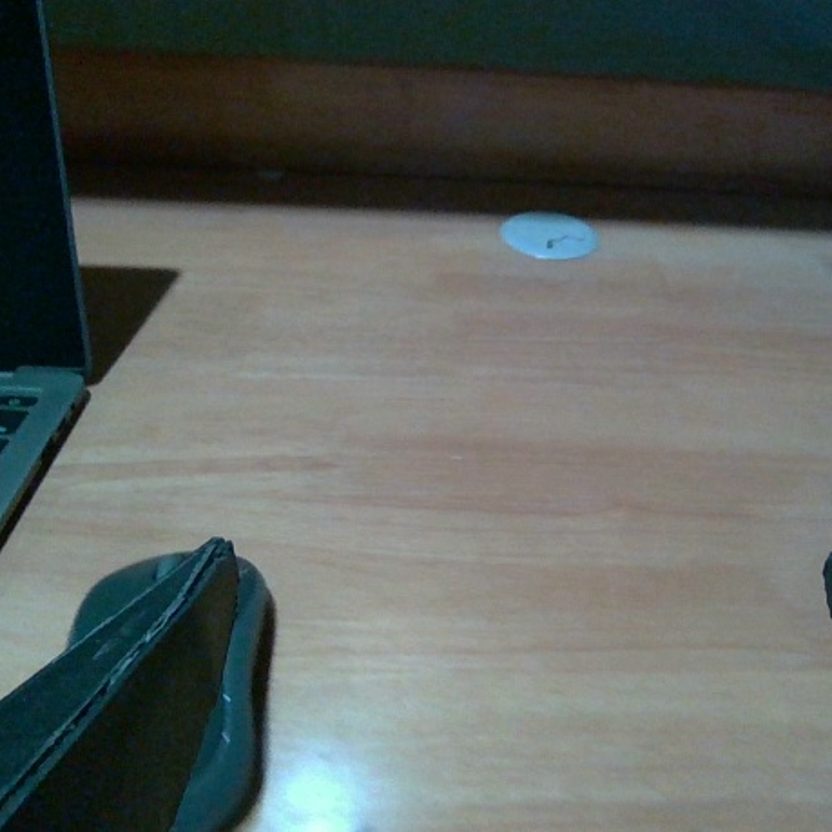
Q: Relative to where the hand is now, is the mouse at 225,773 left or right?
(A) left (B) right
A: A
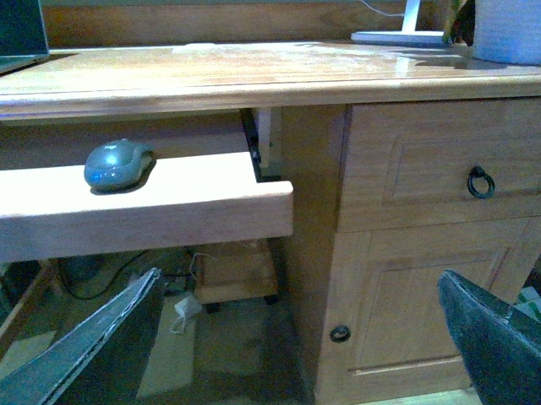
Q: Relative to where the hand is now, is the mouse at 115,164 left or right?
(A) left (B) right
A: A
